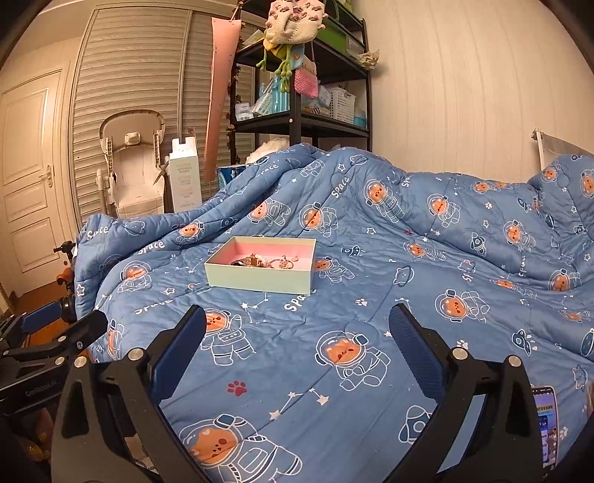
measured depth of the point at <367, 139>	144 cm
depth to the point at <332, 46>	89 cm
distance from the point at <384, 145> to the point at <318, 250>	120 cm
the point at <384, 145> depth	139 cm
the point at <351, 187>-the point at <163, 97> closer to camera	the point at <351, 187>
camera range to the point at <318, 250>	57 cm
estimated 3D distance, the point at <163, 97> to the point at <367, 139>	154 cm
